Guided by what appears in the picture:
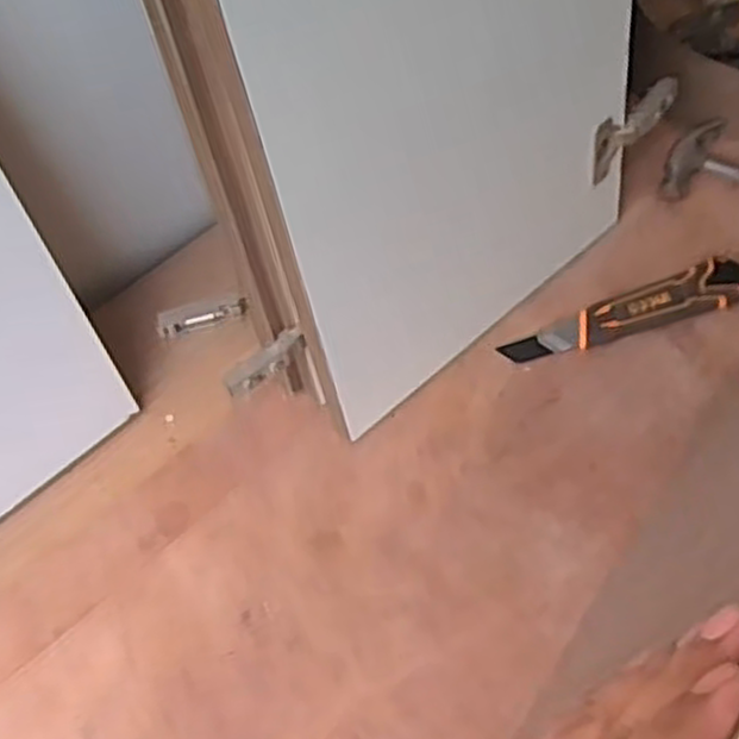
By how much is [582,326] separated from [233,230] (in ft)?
1.116

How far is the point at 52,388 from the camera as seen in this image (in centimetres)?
71.2

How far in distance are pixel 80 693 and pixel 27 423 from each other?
212 mm

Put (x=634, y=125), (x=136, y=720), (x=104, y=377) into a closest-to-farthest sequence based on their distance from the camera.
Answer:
(x=136, y=720) → (x=104, y=377) → (x=634, y=125)

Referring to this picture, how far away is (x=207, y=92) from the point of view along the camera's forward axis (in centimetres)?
56.2

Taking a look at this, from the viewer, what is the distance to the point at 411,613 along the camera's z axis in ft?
2.310

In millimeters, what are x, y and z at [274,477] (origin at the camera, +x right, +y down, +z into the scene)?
(-80, 91, 757)

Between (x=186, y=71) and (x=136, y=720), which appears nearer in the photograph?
(x=186, y=71)

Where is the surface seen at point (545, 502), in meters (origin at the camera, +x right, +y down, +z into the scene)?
(0.143, 0.109, 0.751)

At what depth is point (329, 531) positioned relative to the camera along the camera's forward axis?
2.404ft

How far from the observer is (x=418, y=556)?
723 millimetres

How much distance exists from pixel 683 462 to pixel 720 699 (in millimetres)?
543

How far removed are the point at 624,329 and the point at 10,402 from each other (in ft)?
1.697

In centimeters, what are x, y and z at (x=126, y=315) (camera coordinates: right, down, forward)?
(-21.6, -4.7, 80.4)

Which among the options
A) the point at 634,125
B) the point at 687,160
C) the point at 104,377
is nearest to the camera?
the point at 104,377

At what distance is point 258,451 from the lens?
76.7 cm

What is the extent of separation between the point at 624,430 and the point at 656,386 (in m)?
0.054

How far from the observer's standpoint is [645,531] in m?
0.742

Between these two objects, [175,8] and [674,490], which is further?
[674,490]

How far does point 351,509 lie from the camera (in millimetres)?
740

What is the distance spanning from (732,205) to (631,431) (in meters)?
0.267

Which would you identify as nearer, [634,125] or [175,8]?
[175,8]

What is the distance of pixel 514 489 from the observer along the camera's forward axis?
75.5cm
